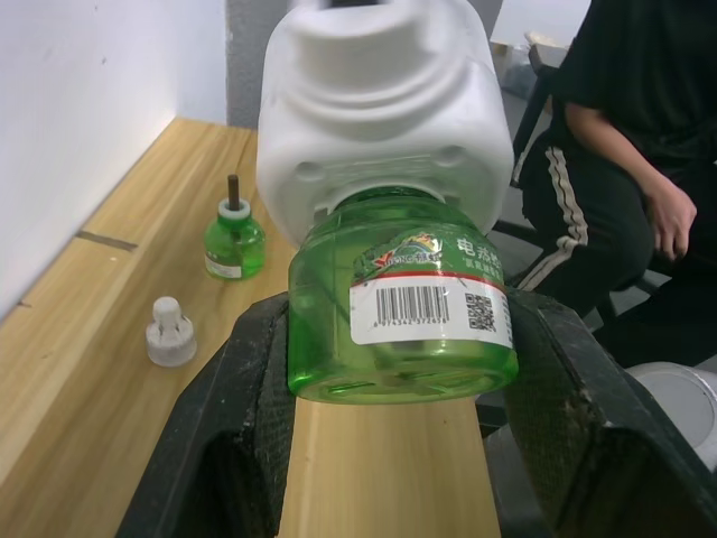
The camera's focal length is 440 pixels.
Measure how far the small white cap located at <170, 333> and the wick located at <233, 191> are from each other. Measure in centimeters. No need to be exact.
That's roughly 10 centimeters.
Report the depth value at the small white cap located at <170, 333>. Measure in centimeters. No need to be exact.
Looks like 23 centimeters.
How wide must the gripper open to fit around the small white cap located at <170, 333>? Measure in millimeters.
25 millimeters, roughly.
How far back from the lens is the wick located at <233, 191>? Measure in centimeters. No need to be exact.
Maybe 29 centimeters.
